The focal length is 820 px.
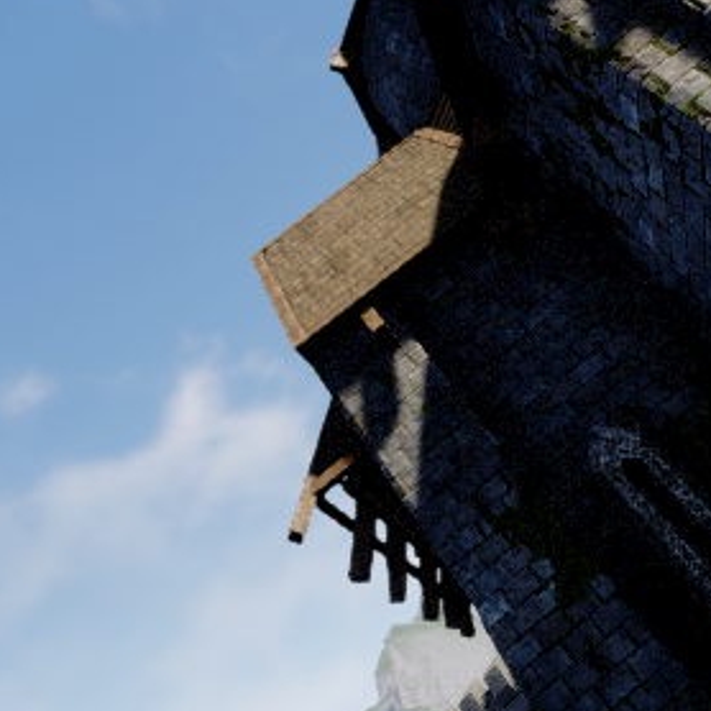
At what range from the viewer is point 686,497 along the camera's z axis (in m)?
6.86

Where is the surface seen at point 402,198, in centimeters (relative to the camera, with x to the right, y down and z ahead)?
(59, -198, 986)

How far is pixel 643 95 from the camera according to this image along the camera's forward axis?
5199 mm

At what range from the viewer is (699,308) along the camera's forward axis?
7.04 metres

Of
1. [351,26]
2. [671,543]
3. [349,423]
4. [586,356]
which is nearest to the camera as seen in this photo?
[671,543]

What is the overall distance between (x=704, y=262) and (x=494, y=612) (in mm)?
3224

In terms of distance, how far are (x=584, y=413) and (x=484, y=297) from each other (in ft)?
5.11

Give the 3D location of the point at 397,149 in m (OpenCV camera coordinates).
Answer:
(0.62, -3.04, 11.54)

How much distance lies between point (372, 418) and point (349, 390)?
0.40 meters

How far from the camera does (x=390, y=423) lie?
7.93 metres

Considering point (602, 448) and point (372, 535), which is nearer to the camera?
point (602, 448)

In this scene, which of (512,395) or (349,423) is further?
(349,423)

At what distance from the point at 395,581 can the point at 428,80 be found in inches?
279

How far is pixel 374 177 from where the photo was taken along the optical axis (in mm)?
11213

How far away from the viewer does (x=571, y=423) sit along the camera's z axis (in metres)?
7.53

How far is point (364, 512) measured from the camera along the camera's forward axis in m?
9.22

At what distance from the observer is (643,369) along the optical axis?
749cm

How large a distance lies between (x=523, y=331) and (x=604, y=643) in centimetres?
280

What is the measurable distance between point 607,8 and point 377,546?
253 inches

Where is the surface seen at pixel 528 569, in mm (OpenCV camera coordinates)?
(1401, 1649, 6980)

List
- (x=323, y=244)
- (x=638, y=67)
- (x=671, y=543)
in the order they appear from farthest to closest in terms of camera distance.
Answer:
(x=323, y=244)
(x=671, y=543)
(x=638, y=67)

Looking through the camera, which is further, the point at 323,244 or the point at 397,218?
the point at 323,244

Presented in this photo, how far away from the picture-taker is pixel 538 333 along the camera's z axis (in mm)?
7985
